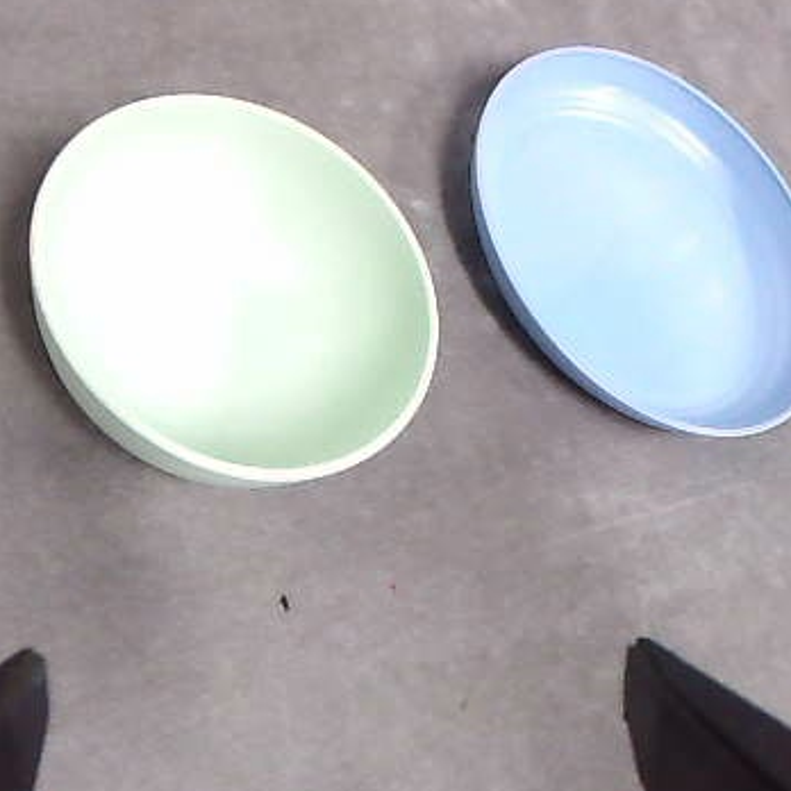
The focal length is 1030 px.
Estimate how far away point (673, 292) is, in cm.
49.2
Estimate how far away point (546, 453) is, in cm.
42.6
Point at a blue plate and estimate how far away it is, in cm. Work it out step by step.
Pixel: (648, 242)
Opposite edges: (511, 74), (785, 416)
Apparent span = √((785 − 511)² + (416 − 74)²) = 438 px
Real span ≈ 19.8 cm
Depth = focal length × real span ÷ apparent span = 1030 × 19.8 ÷ 438 = 46.6 cm
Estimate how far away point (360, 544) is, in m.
0.372
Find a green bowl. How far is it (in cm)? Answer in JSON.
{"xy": [239, 312], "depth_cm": 37.7}
